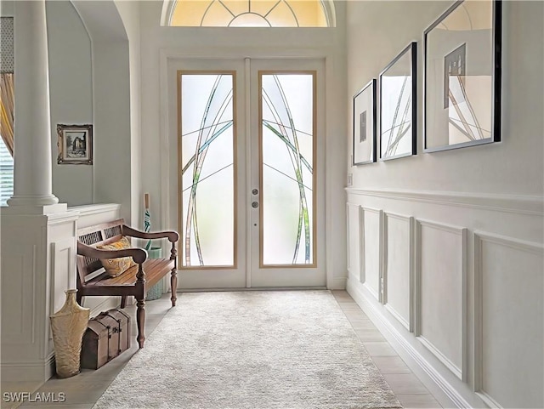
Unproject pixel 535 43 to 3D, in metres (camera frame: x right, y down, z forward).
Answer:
(0.86, -0.53, 1.56)

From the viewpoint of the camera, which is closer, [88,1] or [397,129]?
[397,129]

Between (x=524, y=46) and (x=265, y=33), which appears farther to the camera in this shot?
(x=265, y=33)

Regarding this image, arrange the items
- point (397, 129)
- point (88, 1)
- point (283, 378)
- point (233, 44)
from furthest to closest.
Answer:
point (233, 44) → point (88, 1) → point (397, 129) → point (283, 378)

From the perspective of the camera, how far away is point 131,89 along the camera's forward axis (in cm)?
438

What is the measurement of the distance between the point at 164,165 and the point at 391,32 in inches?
99.7

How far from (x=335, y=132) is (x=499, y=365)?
131 inches

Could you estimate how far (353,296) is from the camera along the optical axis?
4.46 m

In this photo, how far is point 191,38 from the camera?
4754mm

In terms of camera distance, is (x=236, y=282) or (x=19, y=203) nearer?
(x=19, y=203)

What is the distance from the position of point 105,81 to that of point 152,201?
47.8 inches

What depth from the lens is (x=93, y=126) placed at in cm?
432

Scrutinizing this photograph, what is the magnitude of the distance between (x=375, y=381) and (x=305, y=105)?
3.04 meters

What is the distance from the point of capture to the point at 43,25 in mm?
2707

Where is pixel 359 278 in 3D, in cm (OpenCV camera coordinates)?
(77, 65, 418)

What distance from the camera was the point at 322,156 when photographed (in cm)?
489

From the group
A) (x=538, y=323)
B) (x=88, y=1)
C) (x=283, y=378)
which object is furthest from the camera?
(x=88, y=1)

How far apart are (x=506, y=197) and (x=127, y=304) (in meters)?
3.48

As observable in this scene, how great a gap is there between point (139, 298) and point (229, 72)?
261 centimetres

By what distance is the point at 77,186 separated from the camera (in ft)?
14.3

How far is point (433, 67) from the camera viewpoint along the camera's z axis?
2463mm

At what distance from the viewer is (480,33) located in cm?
192

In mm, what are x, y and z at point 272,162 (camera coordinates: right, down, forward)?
(4, -426, 4875)
